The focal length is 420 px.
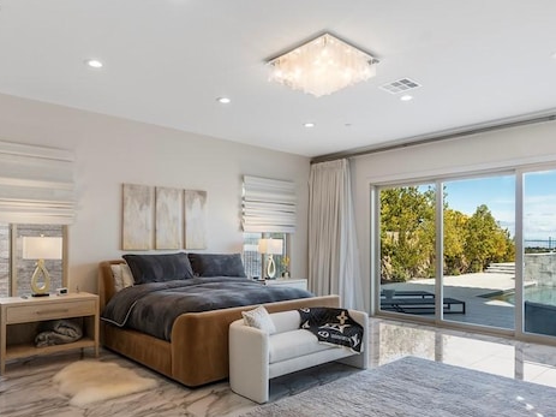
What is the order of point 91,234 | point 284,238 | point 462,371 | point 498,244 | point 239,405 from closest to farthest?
point 239,405
point 462,371
point 91,234
point 498,244
point 284,238

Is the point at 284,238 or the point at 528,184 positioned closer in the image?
the point at 528,184

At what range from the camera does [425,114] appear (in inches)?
199

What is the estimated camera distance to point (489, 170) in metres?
5.60

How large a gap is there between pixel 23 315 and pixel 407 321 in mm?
5062

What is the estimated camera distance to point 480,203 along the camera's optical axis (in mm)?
5825

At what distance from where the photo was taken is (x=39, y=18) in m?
2.84

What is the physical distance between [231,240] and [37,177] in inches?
106

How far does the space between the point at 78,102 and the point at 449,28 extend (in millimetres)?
3674

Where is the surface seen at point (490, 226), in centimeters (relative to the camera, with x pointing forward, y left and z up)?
(571, -283, -25)

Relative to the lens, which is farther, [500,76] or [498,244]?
[498,244]

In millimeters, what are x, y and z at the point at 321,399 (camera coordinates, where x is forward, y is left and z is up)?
(3095, -323, -1439)

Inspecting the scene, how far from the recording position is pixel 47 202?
4.35 meters

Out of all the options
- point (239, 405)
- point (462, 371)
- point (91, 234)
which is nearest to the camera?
point (239, 405)

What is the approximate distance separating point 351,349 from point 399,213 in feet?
11.4

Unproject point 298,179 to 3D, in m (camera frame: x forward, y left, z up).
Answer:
(7.26, -0.34, 0.49)

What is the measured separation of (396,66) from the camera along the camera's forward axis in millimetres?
3675

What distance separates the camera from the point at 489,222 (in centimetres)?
573

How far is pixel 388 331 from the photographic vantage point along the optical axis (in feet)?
18.4

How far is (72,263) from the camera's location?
179 inches

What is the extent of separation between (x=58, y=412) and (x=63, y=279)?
79.5 inches

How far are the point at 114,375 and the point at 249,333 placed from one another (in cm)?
139

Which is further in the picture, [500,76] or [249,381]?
[500,76]
